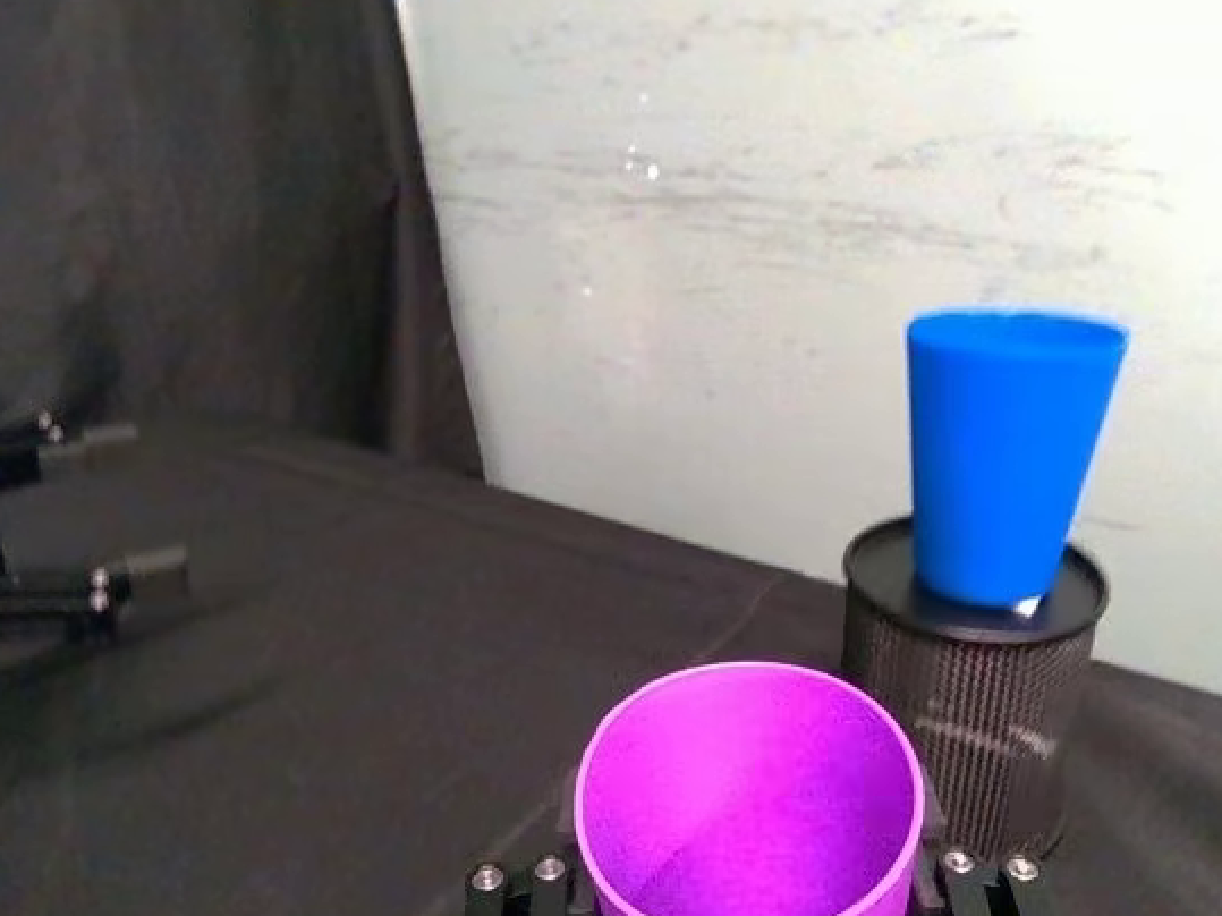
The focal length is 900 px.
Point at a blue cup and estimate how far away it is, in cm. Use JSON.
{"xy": [1007, 386], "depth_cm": 24.3}
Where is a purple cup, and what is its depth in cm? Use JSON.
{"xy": [751, 794], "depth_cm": 16.7}
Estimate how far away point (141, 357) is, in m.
0.75
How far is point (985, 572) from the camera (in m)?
0.27
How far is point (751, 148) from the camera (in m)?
0.72
